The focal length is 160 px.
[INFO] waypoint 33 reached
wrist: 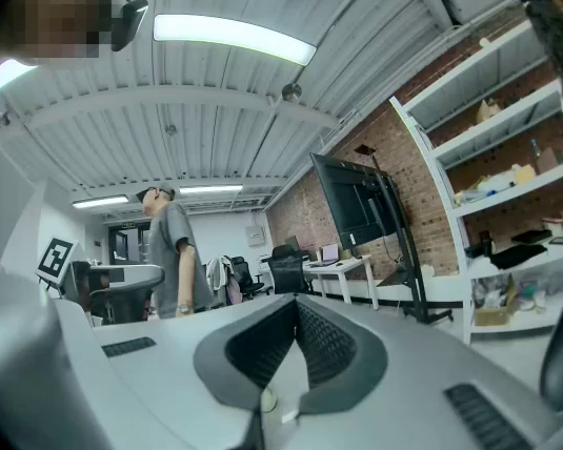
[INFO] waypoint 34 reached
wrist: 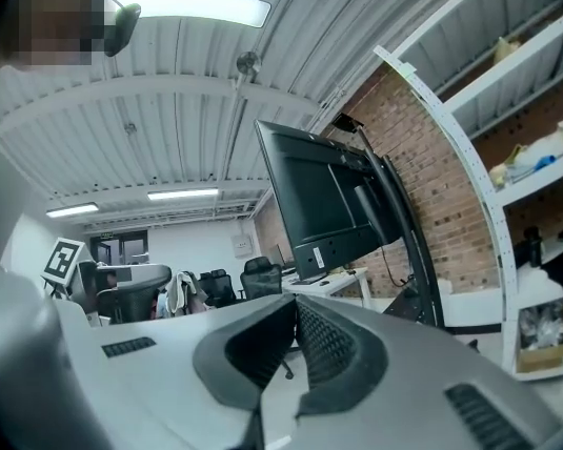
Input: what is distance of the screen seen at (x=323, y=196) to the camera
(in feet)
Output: The screen seen at (x=323, y=196) sits about 1.9 ft away.
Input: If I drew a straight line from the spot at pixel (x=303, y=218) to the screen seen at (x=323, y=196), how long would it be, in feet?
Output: approx 0.5 ft
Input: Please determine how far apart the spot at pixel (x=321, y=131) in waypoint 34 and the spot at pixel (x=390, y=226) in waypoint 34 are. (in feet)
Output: Estimated: 5.6 ft.
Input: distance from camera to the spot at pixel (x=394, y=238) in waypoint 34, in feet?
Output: It's 2.2 ft away.
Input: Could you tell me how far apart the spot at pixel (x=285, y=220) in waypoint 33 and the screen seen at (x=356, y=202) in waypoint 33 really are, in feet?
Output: ~10.3 ft
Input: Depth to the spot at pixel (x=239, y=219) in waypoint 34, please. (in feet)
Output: Roughly 15.2 ft from the viewpoint.
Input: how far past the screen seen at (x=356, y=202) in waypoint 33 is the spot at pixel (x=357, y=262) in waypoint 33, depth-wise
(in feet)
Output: The gap is 2.4 ft.
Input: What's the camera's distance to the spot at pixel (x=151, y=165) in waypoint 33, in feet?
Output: The spot at pixel (x=151, y=165) in waypoint 33 sits about 7.4 ft away.
